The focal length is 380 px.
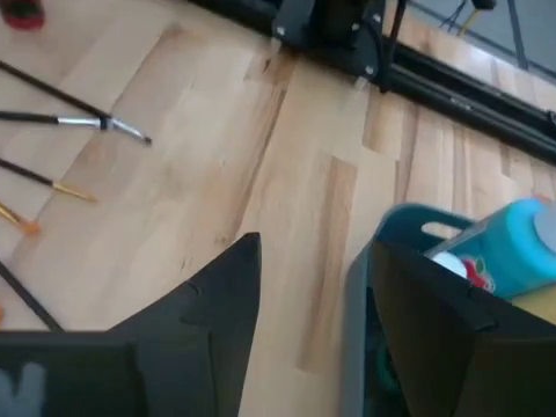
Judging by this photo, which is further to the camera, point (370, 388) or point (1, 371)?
point (370, 388)

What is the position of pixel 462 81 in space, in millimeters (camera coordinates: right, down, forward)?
(237, -162, 473)

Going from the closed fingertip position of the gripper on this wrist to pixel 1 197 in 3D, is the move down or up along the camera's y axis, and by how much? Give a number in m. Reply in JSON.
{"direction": "up", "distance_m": 0.027}

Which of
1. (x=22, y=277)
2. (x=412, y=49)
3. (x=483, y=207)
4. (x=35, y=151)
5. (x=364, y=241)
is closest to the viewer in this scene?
(x=22, y=277)

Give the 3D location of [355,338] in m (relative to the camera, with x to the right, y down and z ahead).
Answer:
(0.052, 0.088, 0.252)

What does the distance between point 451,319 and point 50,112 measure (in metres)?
0.34

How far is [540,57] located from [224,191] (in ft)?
9.95

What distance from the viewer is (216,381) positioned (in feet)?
0.21

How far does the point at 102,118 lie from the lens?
0.31m

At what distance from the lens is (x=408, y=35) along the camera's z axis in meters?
0.52

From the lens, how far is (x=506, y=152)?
465 millimetres

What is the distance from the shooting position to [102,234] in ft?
0.90

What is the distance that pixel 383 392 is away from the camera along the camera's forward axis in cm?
26.0

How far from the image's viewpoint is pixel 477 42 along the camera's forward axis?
7.656 feet

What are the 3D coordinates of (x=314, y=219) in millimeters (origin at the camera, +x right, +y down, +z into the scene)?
(33, 10, 334)

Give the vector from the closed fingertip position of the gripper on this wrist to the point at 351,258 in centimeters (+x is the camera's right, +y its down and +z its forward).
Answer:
(5.1, 2.5, 21.7)

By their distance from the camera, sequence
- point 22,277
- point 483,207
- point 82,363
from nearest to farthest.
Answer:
point 82,363 → point 22,277 → point 483,207

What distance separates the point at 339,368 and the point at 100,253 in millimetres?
194

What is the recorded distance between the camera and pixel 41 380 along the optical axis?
36 mm

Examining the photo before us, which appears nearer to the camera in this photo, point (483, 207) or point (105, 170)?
point (105, 170)

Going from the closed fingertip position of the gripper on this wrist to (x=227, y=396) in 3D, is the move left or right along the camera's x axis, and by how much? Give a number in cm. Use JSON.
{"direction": "left", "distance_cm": 2.3}

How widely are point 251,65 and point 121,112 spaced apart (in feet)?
0.49

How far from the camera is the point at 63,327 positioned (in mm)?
240

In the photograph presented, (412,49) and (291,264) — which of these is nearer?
(291,264)

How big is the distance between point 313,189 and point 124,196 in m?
0.16

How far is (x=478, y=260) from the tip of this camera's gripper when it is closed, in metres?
0.16

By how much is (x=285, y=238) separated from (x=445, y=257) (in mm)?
129
